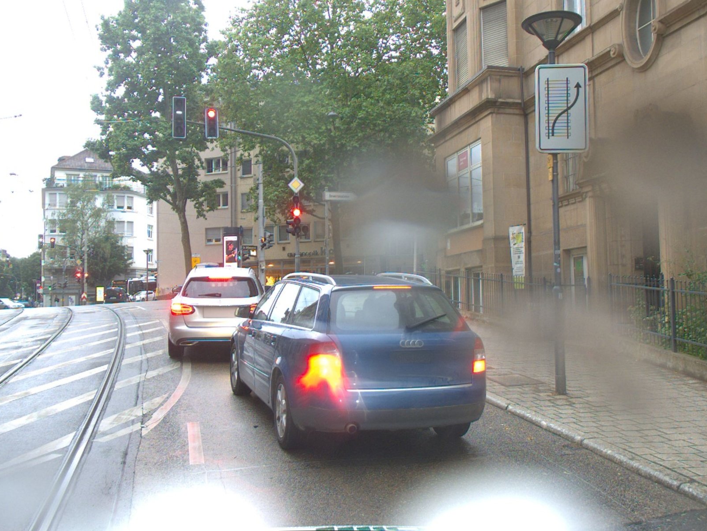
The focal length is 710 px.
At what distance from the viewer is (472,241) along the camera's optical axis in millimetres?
19652

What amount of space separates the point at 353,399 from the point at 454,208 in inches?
654

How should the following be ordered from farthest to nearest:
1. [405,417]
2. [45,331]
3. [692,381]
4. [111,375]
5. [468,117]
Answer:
[468,117], [45,331], [111,375], [692,381], [405,417]

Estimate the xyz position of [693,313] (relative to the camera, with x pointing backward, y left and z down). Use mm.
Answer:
(-10182, -4780, 646)

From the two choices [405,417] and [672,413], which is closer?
[405,417]

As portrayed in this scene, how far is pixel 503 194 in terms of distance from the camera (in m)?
18.3

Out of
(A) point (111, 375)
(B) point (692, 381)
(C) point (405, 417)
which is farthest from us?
(A) point (111, 375)

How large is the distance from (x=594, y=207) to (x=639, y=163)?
1.72 meters

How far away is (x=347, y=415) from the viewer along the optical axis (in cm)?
540

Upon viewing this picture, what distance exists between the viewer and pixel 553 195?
57.1 feet

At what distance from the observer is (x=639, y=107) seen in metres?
14.2

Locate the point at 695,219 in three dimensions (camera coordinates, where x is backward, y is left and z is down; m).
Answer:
(-12.50, -5.92, -0.75)

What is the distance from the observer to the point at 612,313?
14.5 m

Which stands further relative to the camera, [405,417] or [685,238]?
[685,238]

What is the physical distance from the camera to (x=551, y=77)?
855cm

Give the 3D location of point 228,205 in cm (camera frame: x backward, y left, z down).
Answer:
(-6323, 1117, -508)

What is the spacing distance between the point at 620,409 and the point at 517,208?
11.3 m

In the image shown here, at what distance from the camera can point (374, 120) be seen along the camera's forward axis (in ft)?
144

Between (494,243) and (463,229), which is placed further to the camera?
(463,229)

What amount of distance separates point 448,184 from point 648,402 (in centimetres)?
1424

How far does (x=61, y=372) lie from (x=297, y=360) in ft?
19.0

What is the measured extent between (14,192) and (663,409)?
33.0 meters

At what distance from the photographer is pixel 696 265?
41.0 feet
